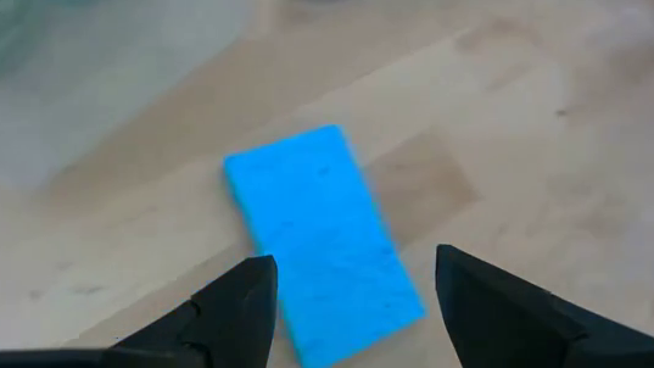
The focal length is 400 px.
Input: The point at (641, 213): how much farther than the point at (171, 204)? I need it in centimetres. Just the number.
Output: 6.8
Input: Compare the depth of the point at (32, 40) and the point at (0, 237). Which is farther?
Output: point at (32, 40)
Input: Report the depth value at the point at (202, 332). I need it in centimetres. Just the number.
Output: 6.2
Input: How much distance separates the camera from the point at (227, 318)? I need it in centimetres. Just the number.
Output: 6.7
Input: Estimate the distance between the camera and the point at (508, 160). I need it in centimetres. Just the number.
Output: 23.7
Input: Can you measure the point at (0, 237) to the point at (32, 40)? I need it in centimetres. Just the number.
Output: 9.7
